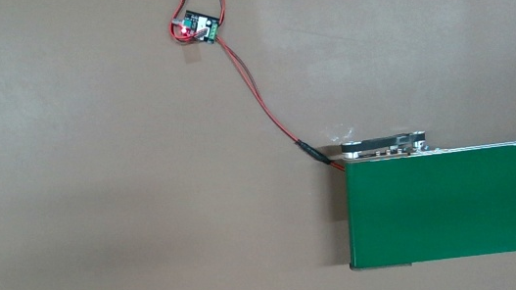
A gripper closing on the small circuit board needs an opening of about 3.3 centimeters.
Relative to the camera, the small circuit board sits at a depth of 52.8 centimeters.
Measured along its longest side, the small circuit board is about 5.1 centimeters.
